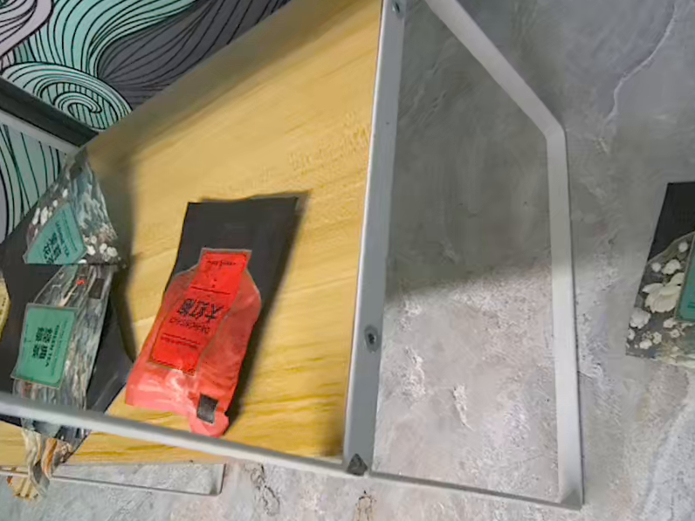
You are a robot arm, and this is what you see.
Is pixel (336,380) less than 0.1 m from the camera?
=> No.
Quick one: depth of pixel (211,132)? No need to be exact. Answer in a sentence.
=> The depth is 0.29 m.
How far away from the viewer does pixel (560,294) sit? No need to be exact. Tell me briefly.
=> 0.31 m.
How much further from the lens than pixel (458,26) is pixel (83,179)? No need to be exact. Tell me briefly.
=> 0.04 m, approximately.
